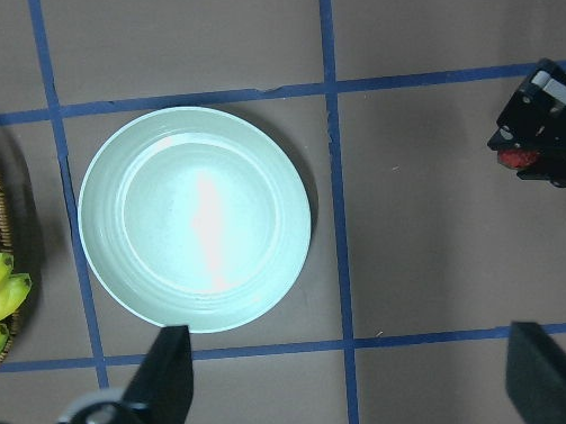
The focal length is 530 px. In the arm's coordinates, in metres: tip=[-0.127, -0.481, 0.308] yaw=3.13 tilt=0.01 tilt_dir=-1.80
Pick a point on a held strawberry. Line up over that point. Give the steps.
Held strawberry: at (520, 158)
Where the gripper would land: (330, 184)
Error right in the picture ≈ 0.129 m
Error up in the picture ≈ 0.030 m
Picture right, in the arm's axes = (cos(yaw), sin(yaw)) = (cos(3.13), sin(3.13)) = (-1.000, 0.012)
Picture up, in the arm's axes = (-sin(yaw), cos(yaw)) = (-0.012, -1.000)
Move = error right × picture right + error up × picture up = 0.129 × (-1.000, 0.012) + 0.030 × (-0.012, -1.000) = (-0.129, -0.028) m
Target = tip + move = (-0.127, -0.481) + (-0.129, -0.028) = (-0.256, -0.509) m
Distance to move = √((-0.129)² + (-0.028)²) = 0.132 m
Lined up before the move (within 0.02 m)? 0.132 ≥ 0.02, so no
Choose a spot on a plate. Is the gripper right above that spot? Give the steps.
Plate: at (196, 312)
Where the gripper would land: (330, 184)
Error right in the picture ≈ -0.123 m
Error up in the picture ≈ -0.113 m
Picture right, in the arm's axes = (cos(yaw), sin(yaw)) = (cos(3.13), sin(3.13)) = (-1.000, 0.012)
Picture up, in the arm's axes = (-sin(yaw), cos(yaw)) = (-0.012, -1.000)
Move = error right × picture right + error up × picture up = -0.123 × (-1.000, 0.012) + (-0.113) × (-0.012, -1.000) = (0.124, 0.112) m
Target = tip + move = (-0.127, -0.481) + (0.124, 0.112) = (-0.003, -0.369) m
Distance to move = √(0.124² + 0.112²) = 0.167 m
Lined up (within 0.02 m)? 0.167 ≥ 0.02, so no
